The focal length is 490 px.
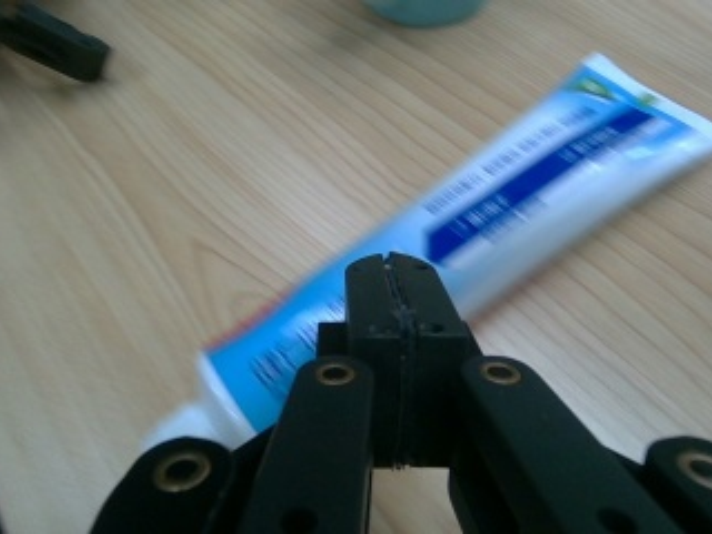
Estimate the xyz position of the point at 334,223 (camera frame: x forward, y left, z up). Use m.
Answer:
(0.184, 0.008, 0.017)

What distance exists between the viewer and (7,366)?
0.172 metres

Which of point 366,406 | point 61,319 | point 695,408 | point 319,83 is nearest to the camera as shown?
point 366,406

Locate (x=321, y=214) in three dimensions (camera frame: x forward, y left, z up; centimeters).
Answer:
(18.7, 1.3, 2.0)

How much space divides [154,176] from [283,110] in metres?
0.064

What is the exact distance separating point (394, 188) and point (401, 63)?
0.227 ft

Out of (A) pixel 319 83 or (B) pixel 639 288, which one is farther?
(A) pixel 319 83

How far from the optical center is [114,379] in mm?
165

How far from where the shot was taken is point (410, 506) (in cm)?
13.7

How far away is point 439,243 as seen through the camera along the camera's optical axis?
13.9cm

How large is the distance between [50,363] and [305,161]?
123 mm

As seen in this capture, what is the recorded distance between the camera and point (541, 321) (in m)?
0.157

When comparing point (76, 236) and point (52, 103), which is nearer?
point (76, 236)

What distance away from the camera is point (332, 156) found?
0.199 metres

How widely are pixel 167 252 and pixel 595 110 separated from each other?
167mm

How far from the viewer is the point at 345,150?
200mm

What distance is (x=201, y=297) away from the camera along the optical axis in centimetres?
17.6
